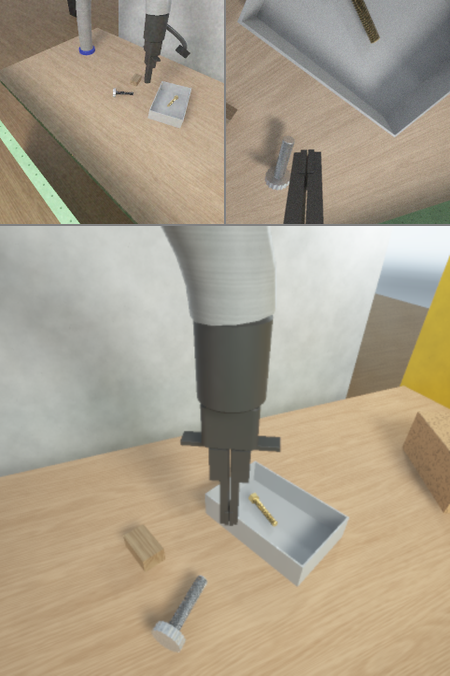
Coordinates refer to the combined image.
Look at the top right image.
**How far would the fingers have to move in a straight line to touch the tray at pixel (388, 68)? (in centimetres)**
13.5 centimetres

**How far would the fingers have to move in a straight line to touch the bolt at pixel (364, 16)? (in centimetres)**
13.2 centimetres

